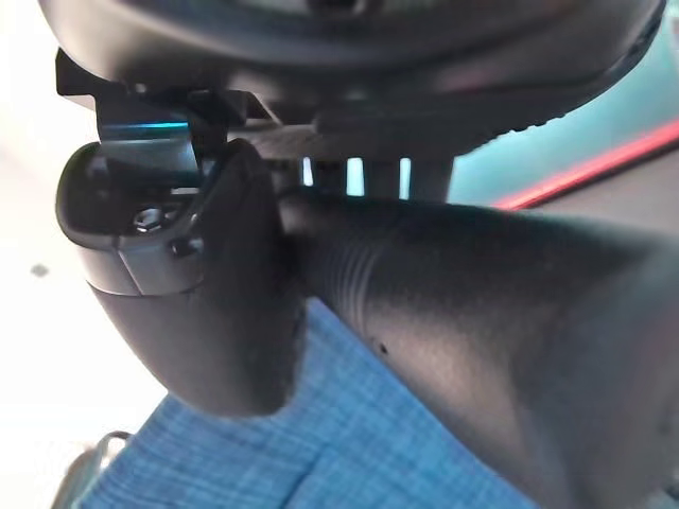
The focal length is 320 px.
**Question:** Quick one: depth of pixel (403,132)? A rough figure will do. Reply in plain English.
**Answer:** Measured from the camera, pixel (403,132) is 68 mm away.

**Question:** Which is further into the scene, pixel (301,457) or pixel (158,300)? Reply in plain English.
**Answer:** For pixel (301,457) versus pixel (158,300), the deeper object is pixel (301,457).

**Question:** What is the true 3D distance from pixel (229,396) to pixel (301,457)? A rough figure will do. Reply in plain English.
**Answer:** Straight-line distance, pixel (229,396) to pixel (301,457): 105 mm.

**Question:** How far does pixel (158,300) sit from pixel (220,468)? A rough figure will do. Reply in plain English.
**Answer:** Pixel (158,300) lies at a distance from pixel (220,468) of about 118 mm.

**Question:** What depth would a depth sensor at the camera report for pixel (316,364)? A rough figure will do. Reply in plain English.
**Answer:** Measured from the camera, pixel (316,364) is 170 mm away.

